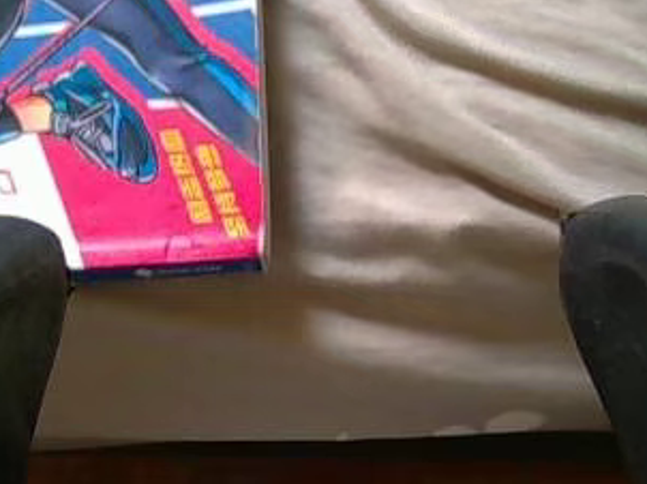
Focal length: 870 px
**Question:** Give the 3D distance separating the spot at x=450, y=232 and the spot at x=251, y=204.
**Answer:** about 5.9 cm

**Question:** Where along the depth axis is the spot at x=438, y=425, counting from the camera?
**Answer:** about 27.2 cm

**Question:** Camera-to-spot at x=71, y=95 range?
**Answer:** about 25.6 cm

